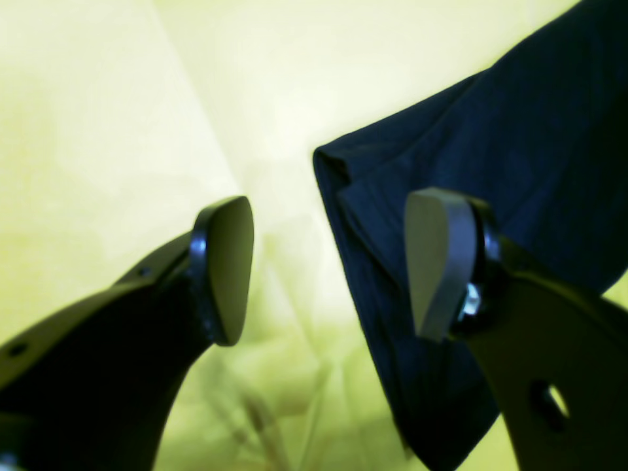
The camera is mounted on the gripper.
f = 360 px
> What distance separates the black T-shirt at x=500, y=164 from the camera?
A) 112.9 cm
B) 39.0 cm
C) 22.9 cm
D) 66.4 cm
C
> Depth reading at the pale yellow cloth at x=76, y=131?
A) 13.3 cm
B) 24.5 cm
A
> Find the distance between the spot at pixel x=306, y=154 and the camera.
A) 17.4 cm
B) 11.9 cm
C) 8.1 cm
A
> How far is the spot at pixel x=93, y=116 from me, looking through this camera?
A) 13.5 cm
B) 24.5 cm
A
